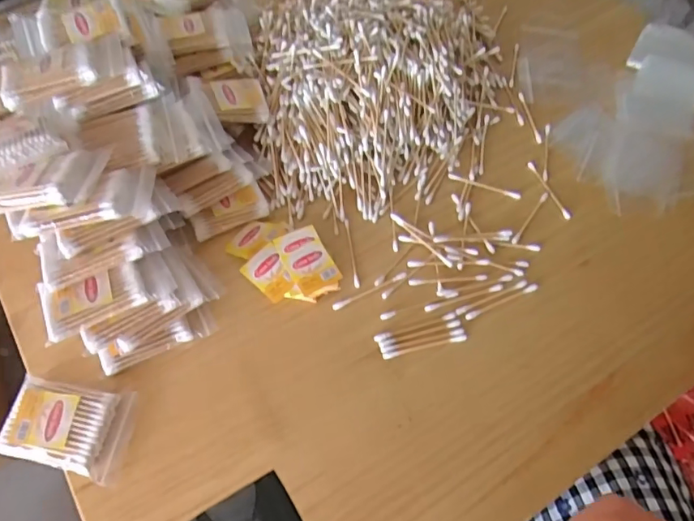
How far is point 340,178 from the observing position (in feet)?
1.64

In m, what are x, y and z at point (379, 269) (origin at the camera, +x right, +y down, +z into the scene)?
(0.028, 0.008, 0.477)

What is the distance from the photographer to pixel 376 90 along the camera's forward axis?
0.50 m

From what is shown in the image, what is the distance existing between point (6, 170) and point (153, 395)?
0.20m

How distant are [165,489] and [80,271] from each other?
16.9 centimetres

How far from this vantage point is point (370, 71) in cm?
50.2

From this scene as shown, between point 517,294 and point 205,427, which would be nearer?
point 205,427

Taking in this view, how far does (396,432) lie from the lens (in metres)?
0.41

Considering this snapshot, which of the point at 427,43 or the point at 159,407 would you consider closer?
the point at 159,407

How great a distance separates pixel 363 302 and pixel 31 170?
28.5cm

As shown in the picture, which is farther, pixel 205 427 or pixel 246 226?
pixel 246 226

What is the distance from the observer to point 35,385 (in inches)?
15.21

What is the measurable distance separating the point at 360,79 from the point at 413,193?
0.395ft

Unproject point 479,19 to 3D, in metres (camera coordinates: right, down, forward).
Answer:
(0.160, -0.293, 0.655)

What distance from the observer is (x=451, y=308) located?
462 millimetres

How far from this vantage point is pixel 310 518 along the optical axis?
1.221 feet

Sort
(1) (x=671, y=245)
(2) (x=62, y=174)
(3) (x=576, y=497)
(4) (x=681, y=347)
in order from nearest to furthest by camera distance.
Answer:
(2) (x=62, y=174) < (3) (x=576, y=497) < (4) (x=681, y=347) < (1) (x=671, y=245)

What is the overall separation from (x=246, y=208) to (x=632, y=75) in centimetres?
46.3

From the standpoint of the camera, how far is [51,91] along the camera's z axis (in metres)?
0.39

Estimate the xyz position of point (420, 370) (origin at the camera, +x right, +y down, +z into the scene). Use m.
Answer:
(0.059, 0.089, 0.434)

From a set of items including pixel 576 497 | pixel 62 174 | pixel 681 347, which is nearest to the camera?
pixel 62 174

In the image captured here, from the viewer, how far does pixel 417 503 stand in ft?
1.26

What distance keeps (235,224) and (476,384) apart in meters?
0.25
